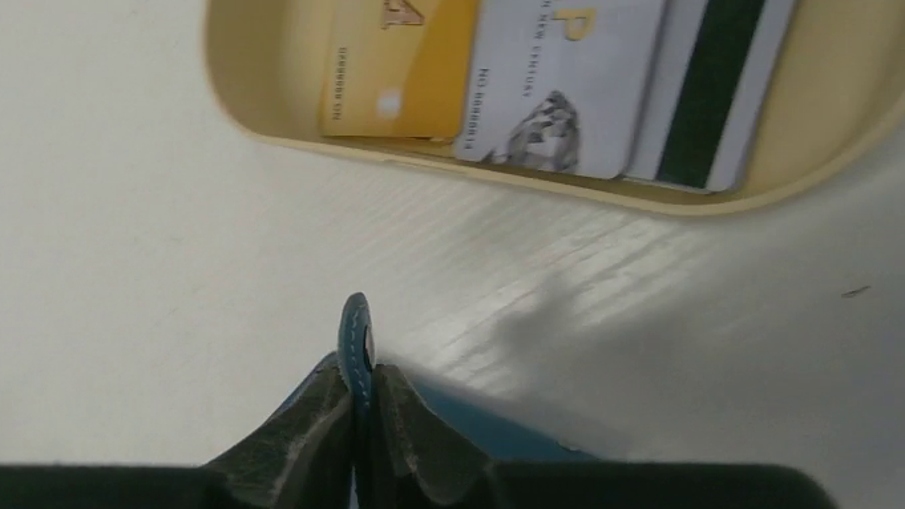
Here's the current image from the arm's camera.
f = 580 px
The separation between the fingertips and the card at <562, 41> measures 11 cm.
